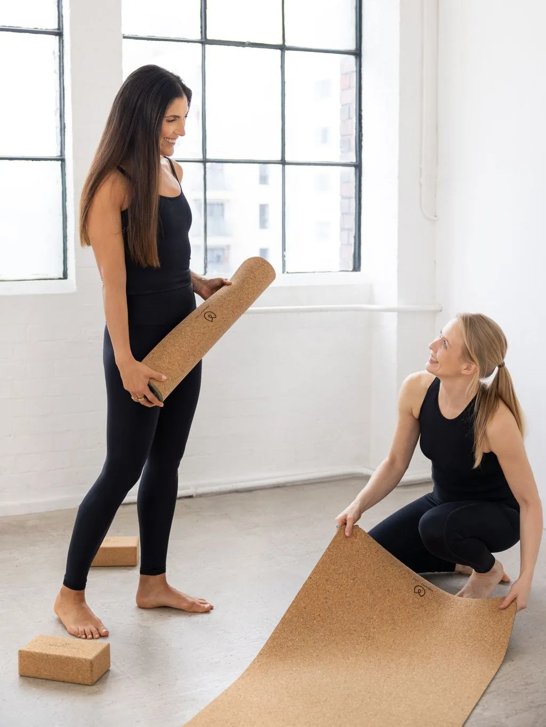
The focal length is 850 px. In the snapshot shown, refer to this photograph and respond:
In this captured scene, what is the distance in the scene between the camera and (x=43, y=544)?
318cm

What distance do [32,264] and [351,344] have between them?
153cm

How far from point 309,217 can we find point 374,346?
712 mm

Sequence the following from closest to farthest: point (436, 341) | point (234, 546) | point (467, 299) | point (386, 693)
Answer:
1. point (386, 693)
2. point (436, 341)
3. point (234, 546)
4. point (467, 299)

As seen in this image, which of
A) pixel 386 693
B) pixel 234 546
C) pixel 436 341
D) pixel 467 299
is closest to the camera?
pixel 386 693

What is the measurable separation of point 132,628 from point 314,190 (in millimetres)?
2416

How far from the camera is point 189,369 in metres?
2.32

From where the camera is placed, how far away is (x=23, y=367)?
3.52m

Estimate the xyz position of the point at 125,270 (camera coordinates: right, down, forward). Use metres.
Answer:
(-0.40, -0.25, 2.30)

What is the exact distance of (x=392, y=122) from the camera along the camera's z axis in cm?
393

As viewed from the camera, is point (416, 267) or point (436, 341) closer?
point (436, 341)

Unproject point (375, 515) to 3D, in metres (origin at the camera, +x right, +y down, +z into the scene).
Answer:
(0.42, 0.62, 3.48)

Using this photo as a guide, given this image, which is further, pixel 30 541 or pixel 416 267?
pixel 416 267

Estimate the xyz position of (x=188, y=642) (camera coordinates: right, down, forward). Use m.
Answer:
(-0.24, 0.78, 2.38)

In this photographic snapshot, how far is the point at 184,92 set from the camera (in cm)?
236

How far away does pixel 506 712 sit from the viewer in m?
2.00

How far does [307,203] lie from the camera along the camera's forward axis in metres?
4.16

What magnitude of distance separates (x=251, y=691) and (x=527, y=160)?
2339mm

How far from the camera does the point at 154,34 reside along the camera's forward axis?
3.75 metres

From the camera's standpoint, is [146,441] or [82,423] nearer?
[146,441]

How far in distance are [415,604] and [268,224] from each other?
2.22m

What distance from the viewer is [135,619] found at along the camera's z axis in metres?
2.53

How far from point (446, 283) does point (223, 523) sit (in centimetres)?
152
